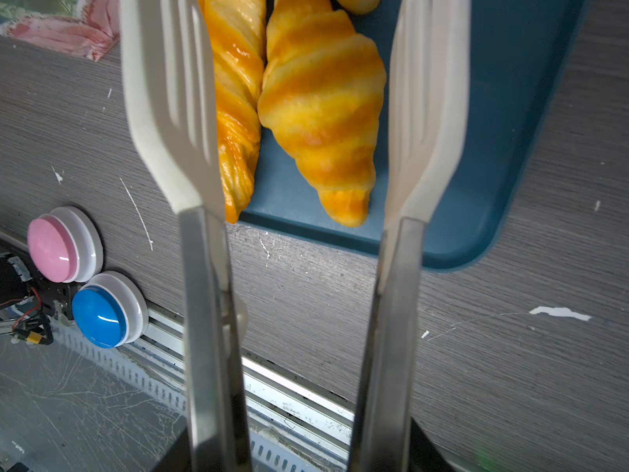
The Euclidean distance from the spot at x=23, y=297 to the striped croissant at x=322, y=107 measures 45 cm.
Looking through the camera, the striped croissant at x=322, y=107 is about 15 cm away.
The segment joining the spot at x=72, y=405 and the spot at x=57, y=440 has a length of 12 cm.
